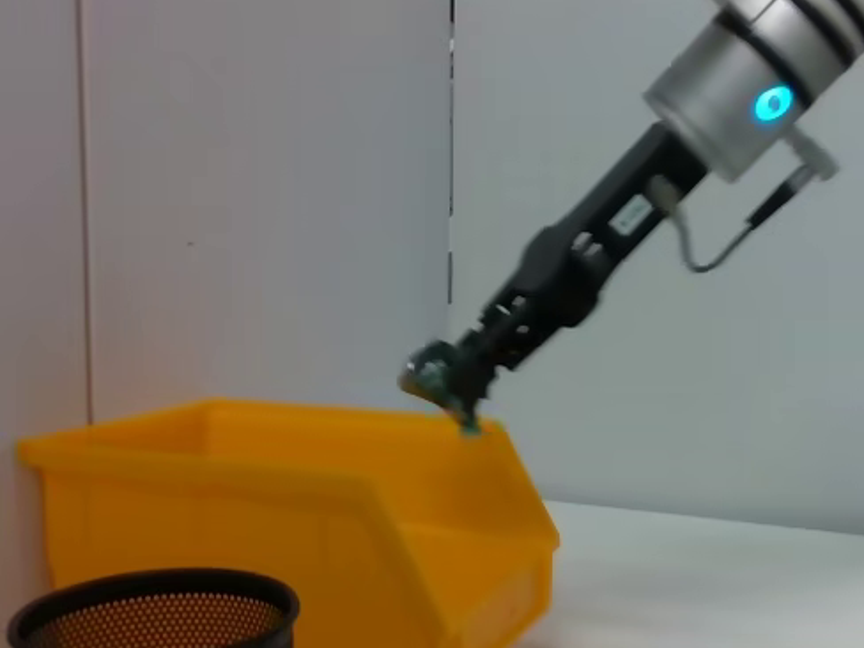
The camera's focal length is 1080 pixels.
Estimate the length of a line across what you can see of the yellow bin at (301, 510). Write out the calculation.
Physical size: about 23.8 cm
Edges: (48, 555), (549, 590)
Size in pixels = sqrt((549 - 48)^2 + (590 - 555)^2) = 502 px
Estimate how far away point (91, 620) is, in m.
0.354
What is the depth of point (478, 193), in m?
0.892
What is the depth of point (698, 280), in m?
0.840
